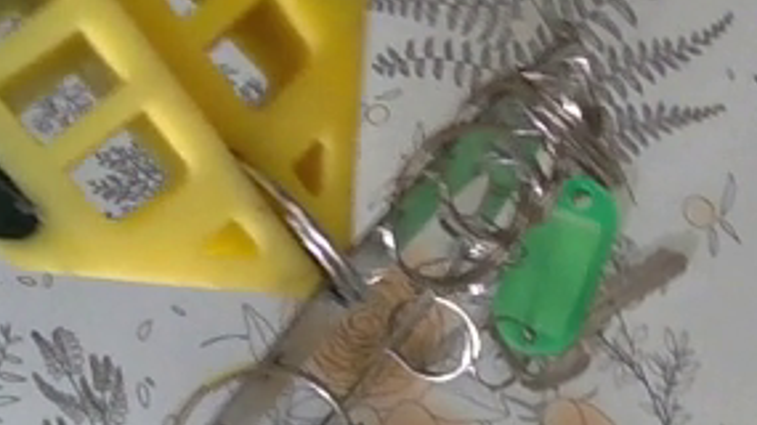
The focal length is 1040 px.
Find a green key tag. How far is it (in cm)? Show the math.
Location: (543, 296)
Edge pixels: (522, 355), (588, 178)
Size in the image = √((588 − 522)² + (355 − 178)²) = 189 px
Real size ≈ 4.7 cm
Depth = focal length × real size ÷ size in the image = 1040 × 4.7 ÷ 189 = 25.9 cm
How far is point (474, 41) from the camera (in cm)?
28.9
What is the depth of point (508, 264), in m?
0.26
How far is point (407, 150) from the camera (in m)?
0.28
